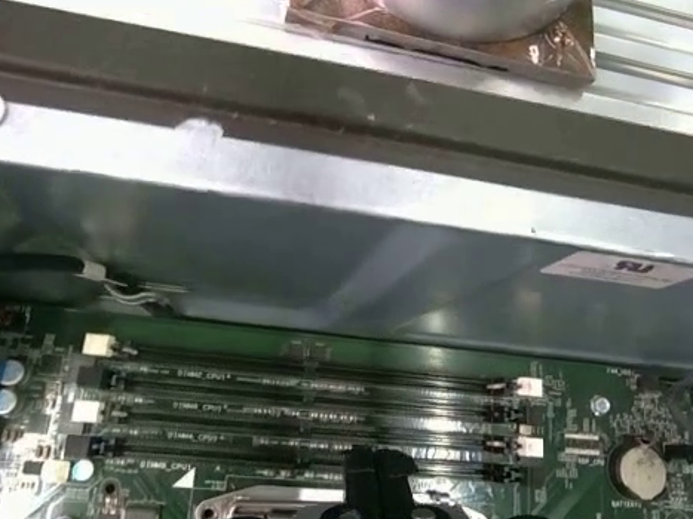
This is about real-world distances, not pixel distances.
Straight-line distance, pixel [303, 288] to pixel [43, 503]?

In the real scene, pixel [303, 288] and pixel [43, 503] are separated by 4.3 in, point to point.

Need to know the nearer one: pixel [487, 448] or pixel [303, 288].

In the depth comparison of pixel [487, 448] and pixel [303, 288], the closer one is pixel [303, 288].

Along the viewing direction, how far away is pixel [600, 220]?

The estimated depth of pixel [600, 220] from the camera is 3.0 in.

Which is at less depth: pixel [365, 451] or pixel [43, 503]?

Measured from the camera, the closer of pixel [365, 451] and pixel [43, 503] is pixel [365, 451].

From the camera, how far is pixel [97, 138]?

From the viewpoint of this photo, pixel [97, 138] is 2.5 in away.

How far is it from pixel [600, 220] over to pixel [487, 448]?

Straight-line distance, pixel [600, 220] to pixel [487, 448]: 6.3 in.

